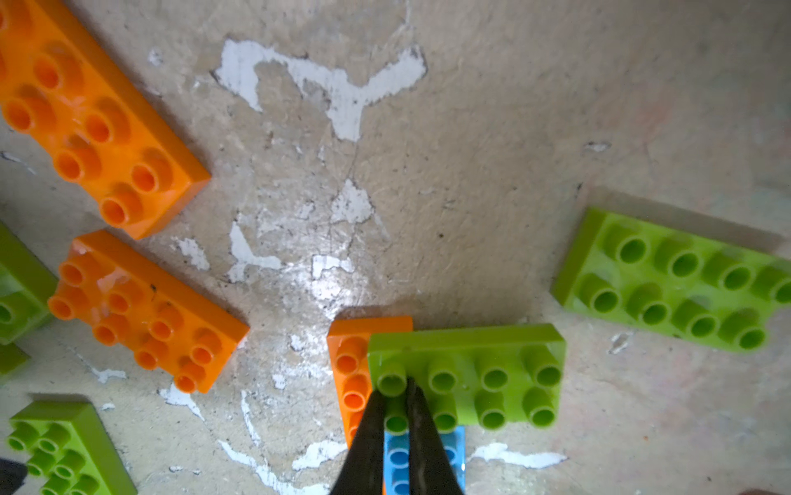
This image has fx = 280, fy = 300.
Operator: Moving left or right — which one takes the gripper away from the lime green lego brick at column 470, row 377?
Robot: left
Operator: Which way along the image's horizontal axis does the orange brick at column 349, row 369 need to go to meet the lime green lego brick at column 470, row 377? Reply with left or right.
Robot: right
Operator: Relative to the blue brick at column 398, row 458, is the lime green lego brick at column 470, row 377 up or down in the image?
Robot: up
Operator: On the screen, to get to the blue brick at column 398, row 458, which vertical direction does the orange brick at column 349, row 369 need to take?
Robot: down
